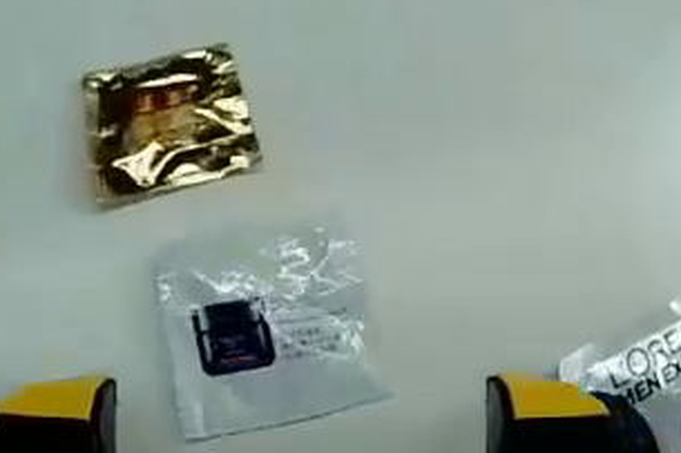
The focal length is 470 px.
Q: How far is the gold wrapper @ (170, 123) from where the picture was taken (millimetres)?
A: 173 mm.
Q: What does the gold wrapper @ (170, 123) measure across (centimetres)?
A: 6.2 cm.
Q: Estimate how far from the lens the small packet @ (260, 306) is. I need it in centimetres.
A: 14.2 cm.
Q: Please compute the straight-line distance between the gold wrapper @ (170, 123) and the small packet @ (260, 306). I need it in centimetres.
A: 7.6 cm.
